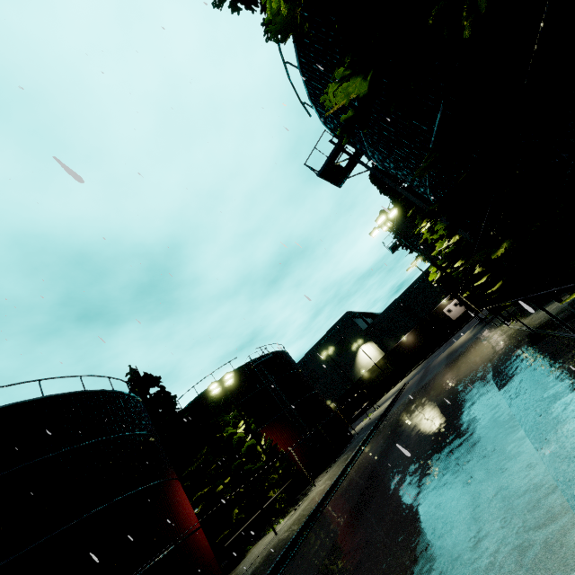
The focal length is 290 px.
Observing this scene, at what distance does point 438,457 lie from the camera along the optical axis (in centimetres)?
801

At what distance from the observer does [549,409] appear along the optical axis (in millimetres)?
5559

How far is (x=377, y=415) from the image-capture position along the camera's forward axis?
32.6m

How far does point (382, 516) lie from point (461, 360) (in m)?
15.5

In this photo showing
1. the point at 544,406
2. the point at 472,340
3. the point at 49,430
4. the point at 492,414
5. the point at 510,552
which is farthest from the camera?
the point at 472,340

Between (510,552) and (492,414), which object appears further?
(492,414)

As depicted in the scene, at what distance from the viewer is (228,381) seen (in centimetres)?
2355

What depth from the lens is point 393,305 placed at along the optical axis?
53.2 m

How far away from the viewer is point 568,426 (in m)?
4.67

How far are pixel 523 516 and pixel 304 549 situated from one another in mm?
9356

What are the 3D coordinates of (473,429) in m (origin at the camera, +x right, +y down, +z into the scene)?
(5.06, 3.88, 7.84)

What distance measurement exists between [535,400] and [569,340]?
8.55ft

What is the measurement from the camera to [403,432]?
46.8ft

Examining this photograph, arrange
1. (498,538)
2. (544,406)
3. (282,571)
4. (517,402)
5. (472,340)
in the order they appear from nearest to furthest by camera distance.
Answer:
1. (498,538)
2. (544,406)
3. (517,402)
4. (282,571)
5. (472,340)

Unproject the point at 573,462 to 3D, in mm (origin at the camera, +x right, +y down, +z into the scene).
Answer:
(3929, 2399, 3947)

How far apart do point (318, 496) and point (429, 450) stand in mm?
11490

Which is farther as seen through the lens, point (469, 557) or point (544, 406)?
point (544, 406)

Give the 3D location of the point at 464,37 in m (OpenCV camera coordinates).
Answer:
(1.03, -1.45, 1.67)

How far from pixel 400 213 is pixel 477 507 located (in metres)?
20.2

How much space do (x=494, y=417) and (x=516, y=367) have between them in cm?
288

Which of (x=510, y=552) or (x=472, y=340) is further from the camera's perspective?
(x=472, y=340)

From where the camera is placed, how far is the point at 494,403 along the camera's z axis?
826 centimetres

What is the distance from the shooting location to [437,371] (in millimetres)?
25078
